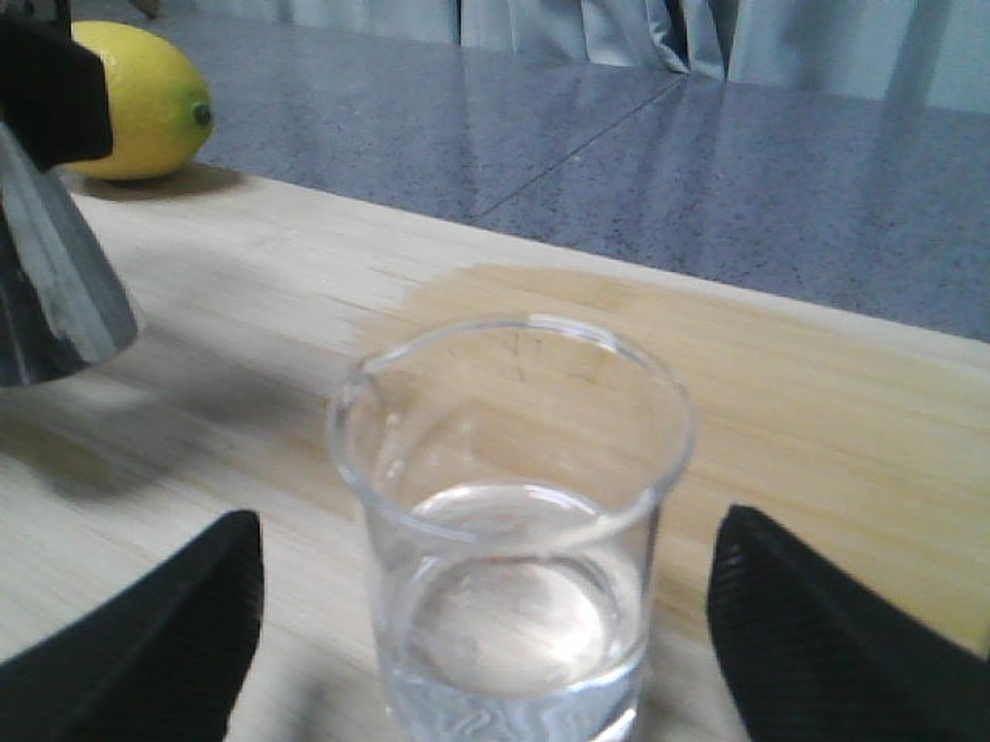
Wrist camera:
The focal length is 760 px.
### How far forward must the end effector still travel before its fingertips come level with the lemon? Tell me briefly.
221 mm forward.

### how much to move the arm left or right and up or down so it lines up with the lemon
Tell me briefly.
Approximately 131 mm left and 62 mm up.

